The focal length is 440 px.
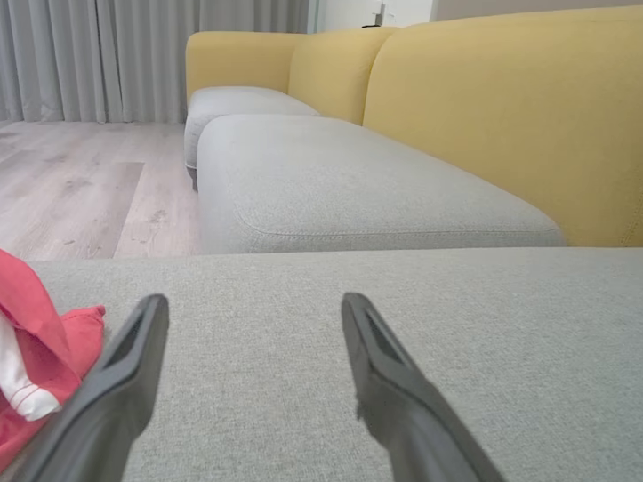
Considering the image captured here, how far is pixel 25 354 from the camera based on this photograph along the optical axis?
0.195m

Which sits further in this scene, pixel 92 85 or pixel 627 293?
pixel 92 85

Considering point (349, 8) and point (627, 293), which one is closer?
point (627, 293)

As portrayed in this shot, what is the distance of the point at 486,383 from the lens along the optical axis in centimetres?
27.4

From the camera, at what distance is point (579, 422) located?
254 millimetres

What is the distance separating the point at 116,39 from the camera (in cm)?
315.5

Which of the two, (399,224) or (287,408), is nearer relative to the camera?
(287,408)

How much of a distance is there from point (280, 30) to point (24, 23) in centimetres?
189.8

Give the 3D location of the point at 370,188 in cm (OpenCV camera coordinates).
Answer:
(7.8, -8.4, 74.0)

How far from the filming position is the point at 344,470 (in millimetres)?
204

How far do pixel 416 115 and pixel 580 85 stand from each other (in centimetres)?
54.3

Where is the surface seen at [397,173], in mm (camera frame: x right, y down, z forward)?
(133, -120, 824)

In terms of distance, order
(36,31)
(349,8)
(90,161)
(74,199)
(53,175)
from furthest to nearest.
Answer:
(36,31) → (349,8) → (90,161) → (53,175) → (74,199)

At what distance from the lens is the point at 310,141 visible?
1.079 metres

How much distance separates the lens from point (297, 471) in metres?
0.199

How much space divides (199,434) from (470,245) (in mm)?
568

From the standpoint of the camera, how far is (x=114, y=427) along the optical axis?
66 mm

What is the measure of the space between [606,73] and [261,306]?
2.397 ft

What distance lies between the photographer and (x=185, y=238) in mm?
1362

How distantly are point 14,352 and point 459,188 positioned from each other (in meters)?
0.734

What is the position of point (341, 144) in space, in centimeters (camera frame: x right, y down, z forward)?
(4.5, -22.7, 106.5)

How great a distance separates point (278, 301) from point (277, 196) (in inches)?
14.75

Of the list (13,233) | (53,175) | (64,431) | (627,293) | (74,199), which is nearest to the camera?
(64,431)
